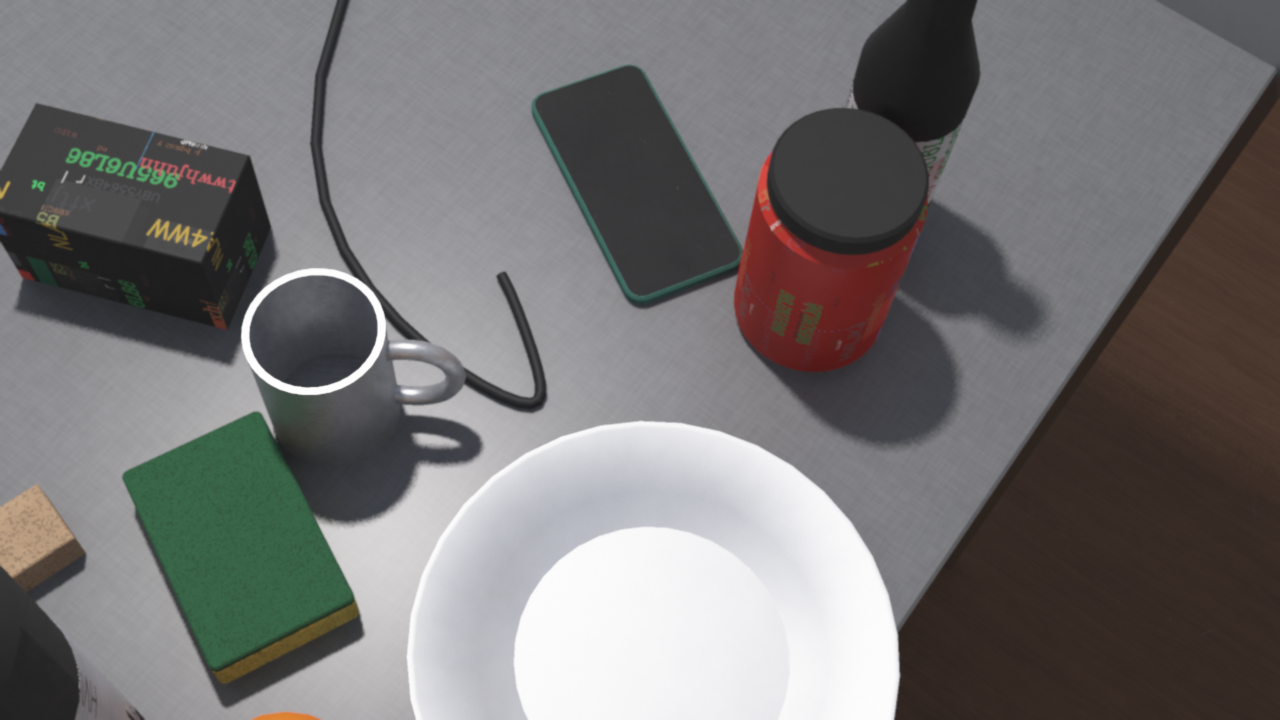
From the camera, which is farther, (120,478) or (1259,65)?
(1259,65)

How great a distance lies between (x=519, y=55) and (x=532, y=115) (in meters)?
0.045

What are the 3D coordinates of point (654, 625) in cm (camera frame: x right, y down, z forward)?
(0.7, 13.2, 78.6)

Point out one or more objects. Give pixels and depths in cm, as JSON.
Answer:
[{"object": "phone", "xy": [636, 184], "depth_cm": 89.6}]

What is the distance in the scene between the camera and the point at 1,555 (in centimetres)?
76.4

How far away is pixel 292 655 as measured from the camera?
774 mm

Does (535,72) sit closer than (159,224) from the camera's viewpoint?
No

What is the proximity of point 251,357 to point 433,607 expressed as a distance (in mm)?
149

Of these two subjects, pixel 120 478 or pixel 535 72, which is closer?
pixel 120 478

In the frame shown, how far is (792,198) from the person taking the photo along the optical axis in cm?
74.4

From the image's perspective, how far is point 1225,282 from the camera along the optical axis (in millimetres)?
1981

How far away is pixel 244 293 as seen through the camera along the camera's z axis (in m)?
0.862

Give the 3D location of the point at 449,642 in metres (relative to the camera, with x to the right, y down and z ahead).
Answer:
(-0.092, 0.137, 0.764)

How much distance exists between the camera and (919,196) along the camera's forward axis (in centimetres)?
74.8

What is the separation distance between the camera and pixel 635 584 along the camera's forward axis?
0.795m

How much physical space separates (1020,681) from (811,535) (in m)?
1.031

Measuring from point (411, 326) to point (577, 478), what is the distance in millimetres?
129

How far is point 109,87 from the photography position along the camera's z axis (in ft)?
3.009
